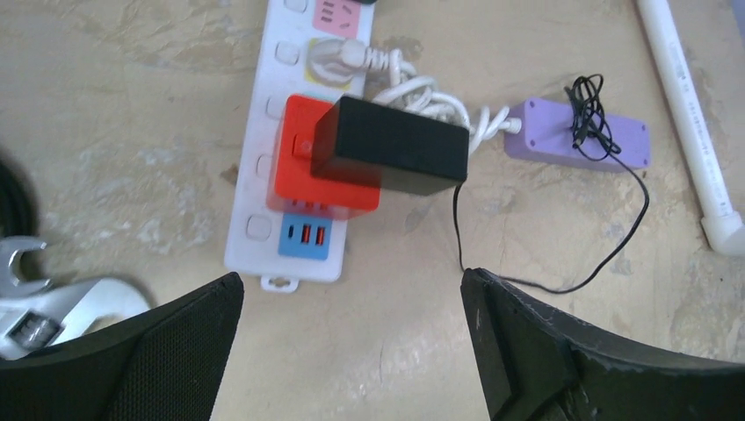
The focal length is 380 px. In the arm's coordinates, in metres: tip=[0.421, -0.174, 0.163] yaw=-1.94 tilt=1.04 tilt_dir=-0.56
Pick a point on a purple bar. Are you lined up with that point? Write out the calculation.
Purple bar: at (545, 140)
Going straight down, the gripper lands at: (311, 275)
Error right in the picture ~ 0.203 m
Error up in the picture ~ 0.120 m
Picture right, in the arm's axes = (cos(yaw), sin(yaw)) = (cos(-1.94), sin(-1.94)) = (-0.361, -0.933)
Picture up, in the arm's axes = (-sin(yaw), cos(yaw)) = (0.933, -0.361)
Move = error right * picture right + error up * picture up = 0.203 * (-0.361, -0.933) + 0.120 * (0.933, -0.361) = (0.039, -0.233) m
Goal = tip + move = (0.421, -0.174) + (0.039, -0.233) = (0.460, -0.407) m
Length of the move = sqrt(0.039**2 + (-0.233)**2) = 0.236 m
Lined up (within 0.02 m)? 0.236 >= 0.02, so no
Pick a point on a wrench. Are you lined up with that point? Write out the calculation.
Wrench: at (79, 303)
Going straight down, the gripper lands at: (311, 275)
Error right in the picture ~ -0.136 m
Error up in the picture ~ -0.018 m
Picture right, in the arm's axes = (cos(yaw), sin(yaw)) = (cos(-1.94), sin(-1.94)) = (-0.361, -0.933)
Picture up, in the arm's axes = (-sin(yaw), cos(yaw)) = (0.933, -0.361)
Move = error right * picture right + error up * picture up = -0.136 * (-0.361, -0.933) + (-0.018) * (0.933, -0.361) = (0.032, 0.133) m
Goal = tip + move = (0.421, -0.174) + (0.032, 0.133) = (0.453, -0.041) m
Length of the move = sqrt(0.032**2 + 0.133**2) = 0.137 m
Lined up (within 0.02 m)? 0.137 >= 0.02, so no
